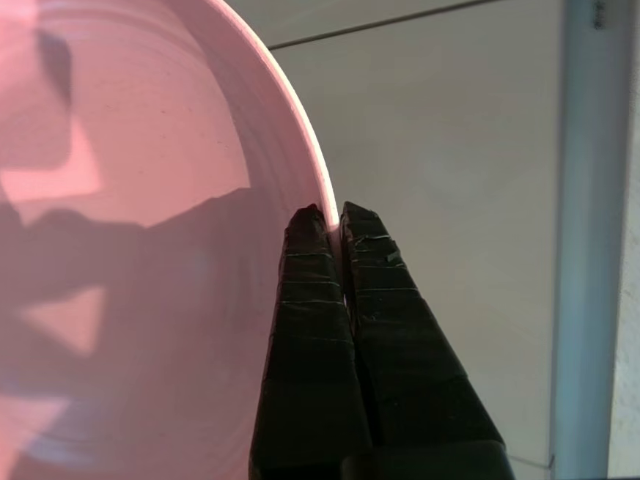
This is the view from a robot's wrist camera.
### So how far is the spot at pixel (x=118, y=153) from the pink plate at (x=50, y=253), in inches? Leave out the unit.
2.0

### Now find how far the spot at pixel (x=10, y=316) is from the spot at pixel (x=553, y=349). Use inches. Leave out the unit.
11.5

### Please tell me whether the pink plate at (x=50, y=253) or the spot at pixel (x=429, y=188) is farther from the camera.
spot at pixel (x=429, y=188)

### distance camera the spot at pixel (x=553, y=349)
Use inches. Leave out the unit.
11.7

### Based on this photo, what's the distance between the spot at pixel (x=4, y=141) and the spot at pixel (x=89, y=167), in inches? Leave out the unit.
1.5

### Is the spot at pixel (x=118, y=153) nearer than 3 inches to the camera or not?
No

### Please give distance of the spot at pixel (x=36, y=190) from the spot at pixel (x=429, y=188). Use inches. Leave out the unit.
9.0

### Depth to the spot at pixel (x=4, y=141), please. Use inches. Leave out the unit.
7.1

